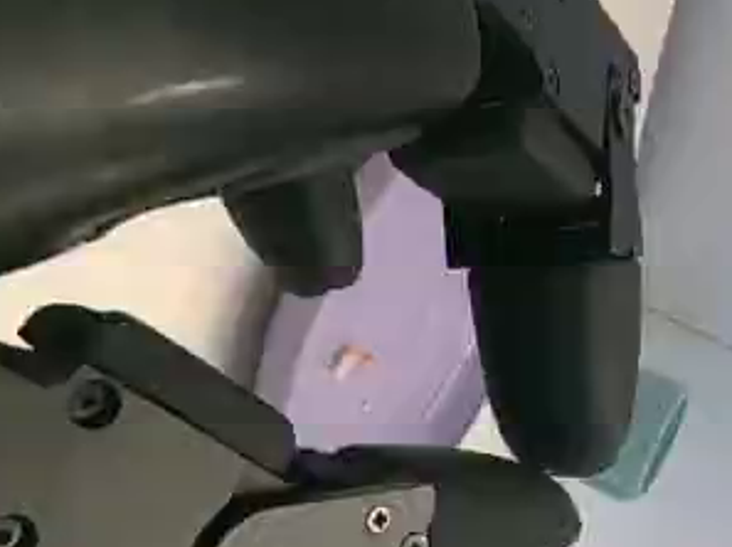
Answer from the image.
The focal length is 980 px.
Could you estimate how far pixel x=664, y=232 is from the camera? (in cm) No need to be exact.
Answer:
Depth: 68 centimeters.
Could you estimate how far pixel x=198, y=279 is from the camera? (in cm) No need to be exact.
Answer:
Depth: 31 centimeters.
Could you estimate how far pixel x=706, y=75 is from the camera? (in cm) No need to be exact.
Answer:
Depth: 61 centimeters.
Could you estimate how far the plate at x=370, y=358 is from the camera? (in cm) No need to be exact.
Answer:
Depth: 41 centimeters.
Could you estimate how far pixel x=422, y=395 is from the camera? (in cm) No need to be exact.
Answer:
Depth: 46 centimeters.
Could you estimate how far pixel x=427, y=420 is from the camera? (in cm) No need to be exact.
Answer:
Depth: 47 centimeters.
